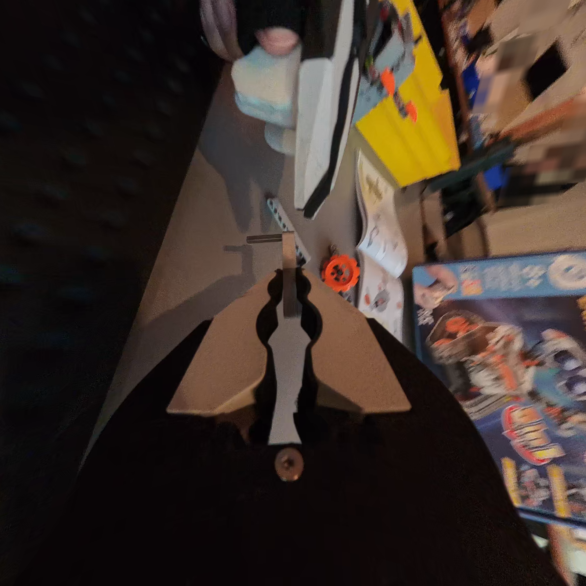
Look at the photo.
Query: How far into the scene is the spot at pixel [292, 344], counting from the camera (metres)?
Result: About 0.225 m.
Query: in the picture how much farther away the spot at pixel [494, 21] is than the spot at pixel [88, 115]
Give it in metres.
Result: About 4.291 m.
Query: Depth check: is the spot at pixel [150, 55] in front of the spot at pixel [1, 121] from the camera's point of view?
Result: No.
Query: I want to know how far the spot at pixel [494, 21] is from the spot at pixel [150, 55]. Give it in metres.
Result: About 7.366 m.
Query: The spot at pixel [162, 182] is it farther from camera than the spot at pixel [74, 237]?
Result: Yes.
